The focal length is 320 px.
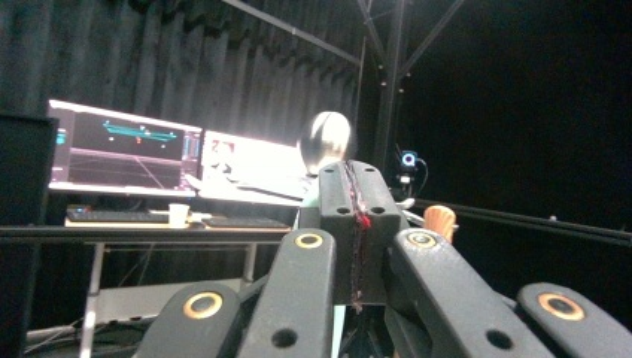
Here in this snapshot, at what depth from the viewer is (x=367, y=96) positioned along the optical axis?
1641 mm

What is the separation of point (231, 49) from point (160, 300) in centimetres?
154.8

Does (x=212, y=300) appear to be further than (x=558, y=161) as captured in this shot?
No

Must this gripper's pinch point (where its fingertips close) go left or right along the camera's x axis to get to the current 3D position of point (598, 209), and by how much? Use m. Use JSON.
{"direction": "right", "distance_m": 0.839}

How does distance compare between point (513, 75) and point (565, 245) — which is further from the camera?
point (513, 75)

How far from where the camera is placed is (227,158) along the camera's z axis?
66.95 inches

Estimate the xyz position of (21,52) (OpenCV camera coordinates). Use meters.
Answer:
(-1.396, -0.602, 1.527)

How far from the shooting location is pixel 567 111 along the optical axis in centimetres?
105.1

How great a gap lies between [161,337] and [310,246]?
3.3cm

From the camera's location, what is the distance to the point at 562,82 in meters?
1.068

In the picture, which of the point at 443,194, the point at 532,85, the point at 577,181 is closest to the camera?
the point at 577,181

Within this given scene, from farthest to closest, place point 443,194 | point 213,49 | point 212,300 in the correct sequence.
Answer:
point 213,49, point 443,194, point 212,300

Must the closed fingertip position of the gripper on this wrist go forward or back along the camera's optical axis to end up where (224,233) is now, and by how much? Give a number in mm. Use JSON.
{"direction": "forward", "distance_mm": 1043}

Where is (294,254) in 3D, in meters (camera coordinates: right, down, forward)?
(-0.005, 0.016, 0.068)

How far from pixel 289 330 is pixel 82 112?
63.28 inches

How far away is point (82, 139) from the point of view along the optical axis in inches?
51.85

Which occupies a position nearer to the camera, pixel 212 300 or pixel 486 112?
pixel 212 300

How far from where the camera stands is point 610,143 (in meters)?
0.955

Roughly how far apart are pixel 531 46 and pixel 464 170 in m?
0.502

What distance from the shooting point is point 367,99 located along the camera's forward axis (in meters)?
1.642

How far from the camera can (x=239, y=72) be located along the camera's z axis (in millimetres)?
2143

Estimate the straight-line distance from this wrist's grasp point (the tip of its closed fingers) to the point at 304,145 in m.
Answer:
0.063

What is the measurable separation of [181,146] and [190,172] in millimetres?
129

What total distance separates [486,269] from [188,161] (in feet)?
4.546

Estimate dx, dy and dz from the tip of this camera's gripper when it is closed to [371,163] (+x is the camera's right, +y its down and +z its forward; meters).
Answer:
(0.276, -0.087, 1.553)

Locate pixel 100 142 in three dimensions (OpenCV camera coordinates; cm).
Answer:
(-90.8, -15.8, 135.5)

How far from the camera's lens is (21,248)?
4.075 ft
